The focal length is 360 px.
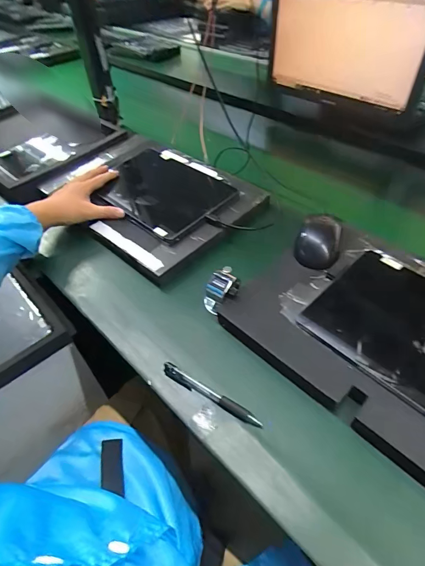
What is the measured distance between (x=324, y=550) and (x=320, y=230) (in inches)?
15.13

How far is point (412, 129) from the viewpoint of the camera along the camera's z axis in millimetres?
738

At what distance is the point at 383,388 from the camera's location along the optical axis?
37.7 cm

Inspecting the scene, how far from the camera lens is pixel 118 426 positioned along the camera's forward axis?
58.4 centimetres

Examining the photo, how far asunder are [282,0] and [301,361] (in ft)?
2.365

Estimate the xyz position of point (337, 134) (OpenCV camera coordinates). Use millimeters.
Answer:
(287, -341, 816)

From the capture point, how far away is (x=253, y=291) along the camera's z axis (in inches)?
19.12

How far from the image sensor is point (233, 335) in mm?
468

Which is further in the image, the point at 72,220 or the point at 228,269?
the point at 72,220

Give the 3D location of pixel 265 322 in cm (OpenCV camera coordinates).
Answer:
(6.7, 5.0, 45.3)

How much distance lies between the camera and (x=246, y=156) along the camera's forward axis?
635mm

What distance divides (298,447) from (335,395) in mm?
71

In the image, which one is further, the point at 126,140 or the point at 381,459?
the point at 126,140

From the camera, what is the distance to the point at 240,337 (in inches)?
17.66

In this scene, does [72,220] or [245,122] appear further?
[245,122]

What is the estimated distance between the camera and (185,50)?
1.241m

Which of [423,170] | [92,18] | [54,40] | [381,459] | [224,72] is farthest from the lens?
[54,40]

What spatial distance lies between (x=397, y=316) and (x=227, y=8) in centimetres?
116.2

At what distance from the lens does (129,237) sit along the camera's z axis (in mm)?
568

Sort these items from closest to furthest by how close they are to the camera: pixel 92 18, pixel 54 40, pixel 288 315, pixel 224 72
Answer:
pixel 288 315 < pixel 92 18 < pixel 224 72 < pixel 54 40

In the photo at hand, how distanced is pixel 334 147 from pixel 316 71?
0.236 metres

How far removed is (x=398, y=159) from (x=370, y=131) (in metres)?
0.087

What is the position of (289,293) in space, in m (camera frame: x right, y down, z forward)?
(0.102, 0.014, 0.473)
